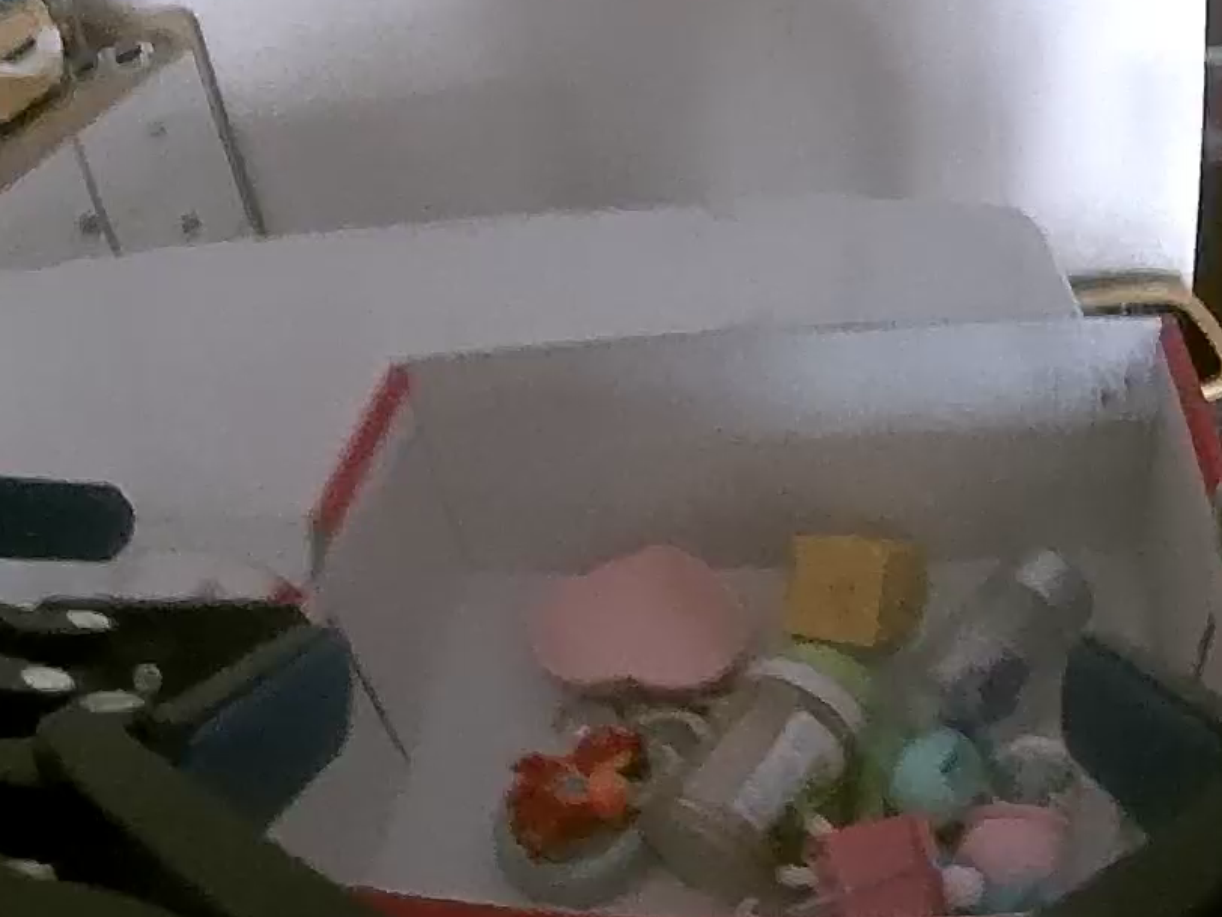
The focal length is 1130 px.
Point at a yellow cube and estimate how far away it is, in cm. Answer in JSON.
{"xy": [852, 587], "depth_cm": 32.9}
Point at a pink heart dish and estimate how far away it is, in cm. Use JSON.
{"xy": [638, 625], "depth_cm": 37.8}
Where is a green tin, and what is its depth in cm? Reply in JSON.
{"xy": [580, 872], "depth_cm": 30.4}
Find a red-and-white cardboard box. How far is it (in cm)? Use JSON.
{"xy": [796, 377], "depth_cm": 37.4}
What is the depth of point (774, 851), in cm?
28.7
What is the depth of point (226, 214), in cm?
138.4
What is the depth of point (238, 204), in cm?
141.3
